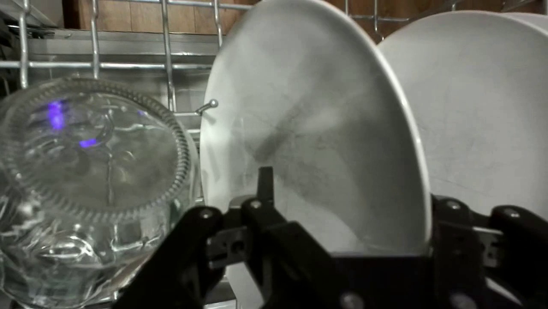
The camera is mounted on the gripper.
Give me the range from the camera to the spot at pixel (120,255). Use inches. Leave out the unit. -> 4.7
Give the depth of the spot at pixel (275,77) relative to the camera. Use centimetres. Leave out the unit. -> 17.3
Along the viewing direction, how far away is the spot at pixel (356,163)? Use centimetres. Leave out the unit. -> 14.0
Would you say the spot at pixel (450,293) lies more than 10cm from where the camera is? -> No.
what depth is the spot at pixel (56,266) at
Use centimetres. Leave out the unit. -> 11.3
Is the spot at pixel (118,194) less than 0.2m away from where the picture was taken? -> Yes.
